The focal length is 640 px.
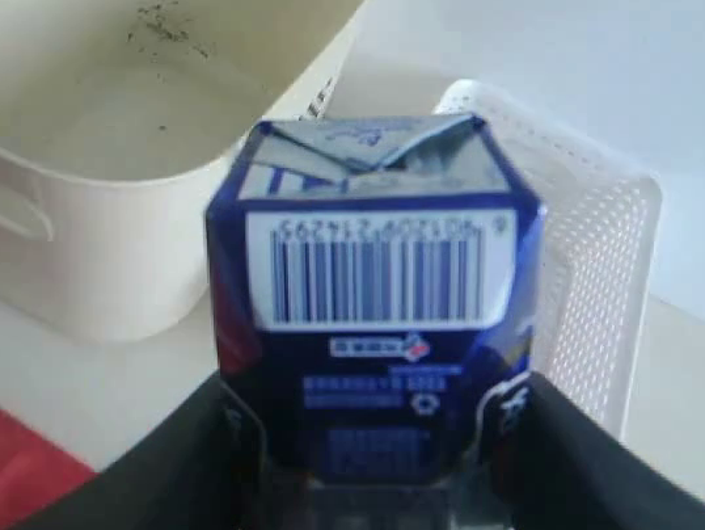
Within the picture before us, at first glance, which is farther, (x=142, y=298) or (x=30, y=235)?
(x=142, y=298)

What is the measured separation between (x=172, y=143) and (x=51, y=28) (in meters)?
0.093

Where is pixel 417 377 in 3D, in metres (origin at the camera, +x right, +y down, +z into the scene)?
(0.009, 0.015, 0.085)

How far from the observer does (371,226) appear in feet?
0.253

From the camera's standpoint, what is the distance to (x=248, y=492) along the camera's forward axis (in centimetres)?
10.3

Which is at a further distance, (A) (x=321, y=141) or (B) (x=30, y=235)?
(B) (x=30, y=235)

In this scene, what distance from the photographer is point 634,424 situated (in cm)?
39.0

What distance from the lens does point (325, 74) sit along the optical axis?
32.9cm

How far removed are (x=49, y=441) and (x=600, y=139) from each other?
1.101 ft

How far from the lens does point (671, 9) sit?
31.7 cm

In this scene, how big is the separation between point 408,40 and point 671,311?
0.261 m

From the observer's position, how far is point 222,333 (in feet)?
0.283

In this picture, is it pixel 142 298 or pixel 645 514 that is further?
pixel 142 298

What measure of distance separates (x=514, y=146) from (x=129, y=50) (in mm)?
269

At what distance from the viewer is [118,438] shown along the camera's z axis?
31.5 cm

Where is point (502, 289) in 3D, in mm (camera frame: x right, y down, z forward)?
(19, 3, 80)

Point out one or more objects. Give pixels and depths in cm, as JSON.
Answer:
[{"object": "blue-and-silver drink carton", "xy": [378, 276], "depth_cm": 8.0}]

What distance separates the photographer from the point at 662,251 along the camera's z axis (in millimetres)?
421
